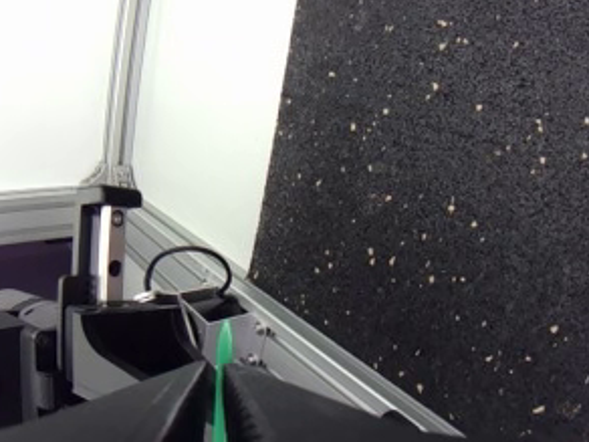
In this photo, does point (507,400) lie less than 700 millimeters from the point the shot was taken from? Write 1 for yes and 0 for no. 1
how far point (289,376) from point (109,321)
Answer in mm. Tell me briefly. Roughly 311 millimeters.
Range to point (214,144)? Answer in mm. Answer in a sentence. It's about 552 millimeters away.
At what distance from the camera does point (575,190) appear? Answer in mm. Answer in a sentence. That's 259 millimeters.
